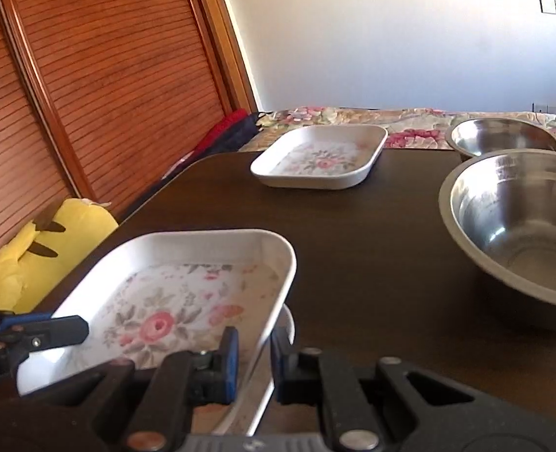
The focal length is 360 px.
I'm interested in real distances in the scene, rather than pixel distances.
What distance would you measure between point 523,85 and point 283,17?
139.6 centimetres

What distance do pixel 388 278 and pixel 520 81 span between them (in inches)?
74.62

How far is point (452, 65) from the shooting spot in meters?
1.625

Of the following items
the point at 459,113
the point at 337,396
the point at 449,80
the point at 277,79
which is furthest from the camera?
the point at 277,79

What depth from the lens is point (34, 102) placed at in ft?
2.266

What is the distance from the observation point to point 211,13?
45.33 inches

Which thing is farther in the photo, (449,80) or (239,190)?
(449,80)

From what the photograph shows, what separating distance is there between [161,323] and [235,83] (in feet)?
7.138

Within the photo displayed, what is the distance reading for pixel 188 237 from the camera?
204mm

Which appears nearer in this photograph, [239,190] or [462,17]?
[239,190]

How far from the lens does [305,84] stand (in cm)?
209.2

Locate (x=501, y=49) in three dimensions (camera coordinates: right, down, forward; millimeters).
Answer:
(1152, -921, 1437)

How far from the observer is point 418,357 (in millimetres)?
185

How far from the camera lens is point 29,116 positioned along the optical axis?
0.702 metres

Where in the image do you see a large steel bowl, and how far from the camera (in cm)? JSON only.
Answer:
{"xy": [546, 233], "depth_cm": 23.1}

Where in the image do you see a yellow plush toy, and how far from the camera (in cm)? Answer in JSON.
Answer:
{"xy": [48, 251], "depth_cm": 64.6}

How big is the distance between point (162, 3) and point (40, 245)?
0.851 m

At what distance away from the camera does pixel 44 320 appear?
0.551ft

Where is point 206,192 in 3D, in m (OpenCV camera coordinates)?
(-0.087, -0.041, 0.439)
